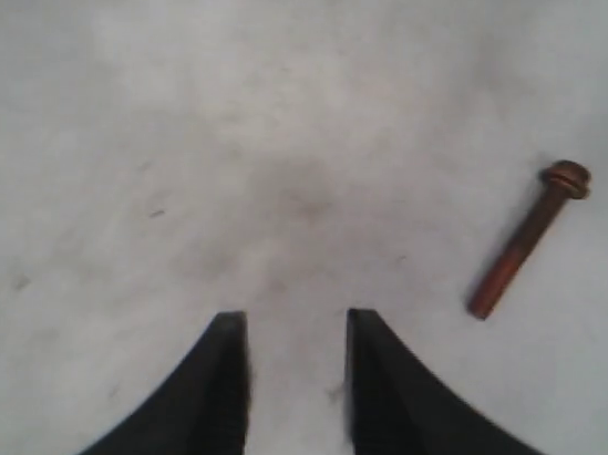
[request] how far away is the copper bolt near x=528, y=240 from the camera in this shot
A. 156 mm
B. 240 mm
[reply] B.
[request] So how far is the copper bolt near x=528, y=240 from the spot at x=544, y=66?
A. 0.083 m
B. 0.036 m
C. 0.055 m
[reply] A.
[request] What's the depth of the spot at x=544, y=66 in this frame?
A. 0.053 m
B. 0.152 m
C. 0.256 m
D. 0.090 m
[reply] C.
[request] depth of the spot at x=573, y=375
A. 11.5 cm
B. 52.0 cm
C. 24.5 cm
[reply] C.
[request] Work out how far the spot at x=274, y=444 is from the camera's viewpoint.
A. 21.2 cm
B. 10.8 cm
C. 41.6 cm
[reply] A.
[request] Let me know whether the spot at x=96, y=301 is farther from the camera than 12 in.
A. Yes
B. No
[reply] B.
